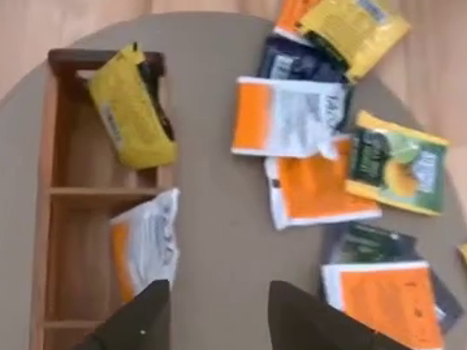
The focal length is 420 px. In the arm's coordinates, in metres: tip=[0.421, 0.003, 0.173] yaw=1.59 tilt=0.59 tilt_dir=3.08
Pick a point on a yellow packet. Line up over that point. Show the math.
Yellow packet: at (120, 86)
Spot straight below the gripper: (185, 315)
Error right in the picture ≈ -0.043 m
Error up in the picture ≈ 0.126 m
Picture right, in the arm's axes = (cos(yaw), sin(yaw)) = (cos(1.59), sin(1.59)) = (-0.019, 1.000)
Picture up, in the arm's axes = (-sin(yaw), cos(yaw)) = (-1.000, -0.019)
Move = error right · picture right + error up · picture up = -0.043 · (-0.019, 1.000) + 0.126 · (-1.000, -0.019) = (-0.125, -0.045) m
Goal = tip + move = (0.421, 0.003) + (-0.125, -0.045) = (0.296, -0.042) m
Distance to move = √((-0.125)² + (-0.045)²) = 0.133 m
Lined up before moving (within 0.02 m)? 0.133 ≥ 0.02, so no
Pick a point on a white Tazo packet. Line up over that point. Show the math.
White Tazo packet: at (290, 111)
Spot straight below the gripper: (185, 315)
Error right in the picture ≈ 0.075 m
Error up in the picture ≈ 0.146 m
Picture right, in the arm's axes = (cos(yaw), sin(yaw)) = (cos(1.59), sin(1.59)) = (-0.019, 1.000)
Picture up, in the arm's axes = (-sin(yaw), cos(yaw)) = (-1.000, -0.019)
Move = error right · picture right + error up · picture up = 0.075 · (-0.019, 1.000) + 0.146 · (-1.000, -0.019) = (-0.147, 0.072) m
Goal = tip + move = (0.421, 0.003) + (-0.147, 0.072) = (0.274, 0.075) m
Distance to move = √((-0.147)² + 0.072²) = 0.164 m
Lined up before moving (within 0.02 m)? 0.164 ≥ 0.02, so no
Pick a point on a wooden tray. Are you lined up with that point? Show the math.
Wooden tray: at (89, 178)
Spot straight below the gripper: (185, 315)
Error right in the picture ≈ -0.068 m
Error up in the picture ≈ 0.092 m
Picture right, in the arm's axes = (cos(yaw), sin(yaw)) = (cos(1.59), sin(1.59)) = (-0.019, 1.000)
Picture up, in the arm's axes = (-sin(yaw), cos(yaw)) = (-1.000, -0.019)
Move = error right · picture right + error up · picture up = -0.068 · (-0.019, 1.000) + 0.092 · (-1.000, -0.019) = (-0.091, -0.070) m
Goal = tip + move = (0.421, 0.003) + (-0.091, -0.070) = (0.330, -0.067) m
Distance to move = √((-0.091)² + (-0.070)²) = 0.115 m
Lined up (within 0.02 m)? 0.115 ≥ 0.02, so no
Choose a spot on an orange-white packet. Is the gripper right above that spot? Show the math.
Orange-white packet: at (311, 199)
Spot straight below the gripper: (185, 315)
Error right in the picture ≈ 0.090 m
Error up in the picture ≈ 0.081 m
Picture right, in the arm's axes = (cos(yaw), sin(yaw)) = (cos(1.59), sin(1.59)) = (-0.019, 1.000)
Picture up, in the arm's axes = (-sin(yaw), cos(yaw)) = (-1.000, -0.019)
Move = error right · picture right + error up · picture up = 0.090 · (-0.019, 1.000) + 0.081 · (-1.000, -0.019) = (-0.083, 0.088) m
Goal = tip + move = (0.421, 0.003) + (-0.083, 0.088) = (0.338, 0.091) m
Distance to move = √((-0.083)² + 0.088²) = 0.121 m
Lined up (within 0.02 m)? 0.121 ≥ 0.02, so no
